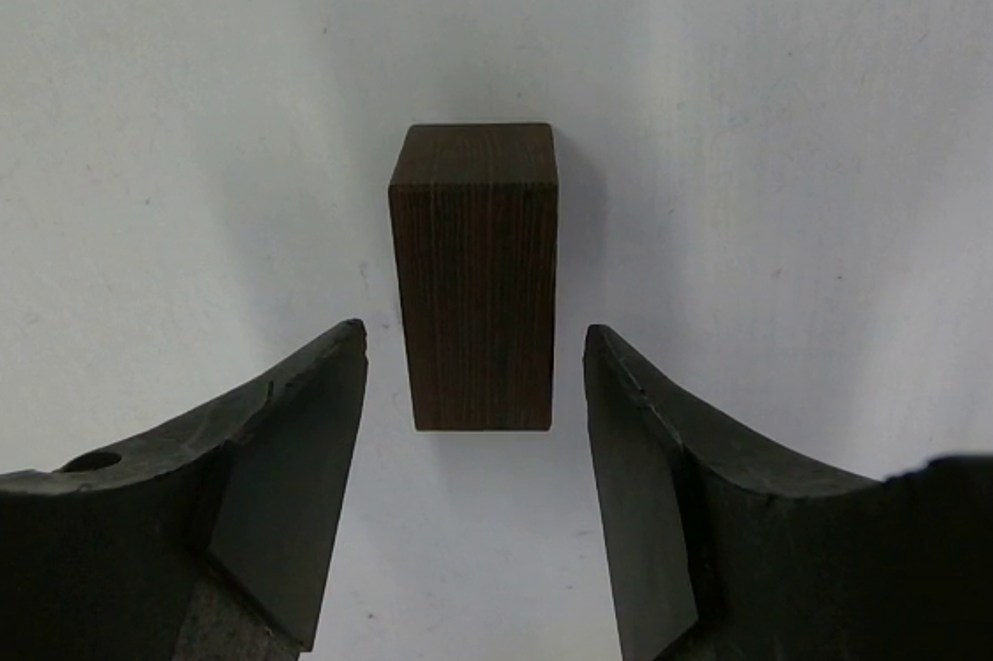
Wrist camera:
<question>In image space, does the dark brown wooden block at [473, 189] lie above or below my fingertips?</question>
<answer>above</answer>
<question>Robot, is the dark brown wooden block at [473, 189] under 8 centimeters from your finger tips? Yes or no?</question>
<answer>yes</answer>
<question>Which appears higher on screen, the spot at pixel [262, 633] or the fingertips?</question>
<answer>the fingertips</answer>
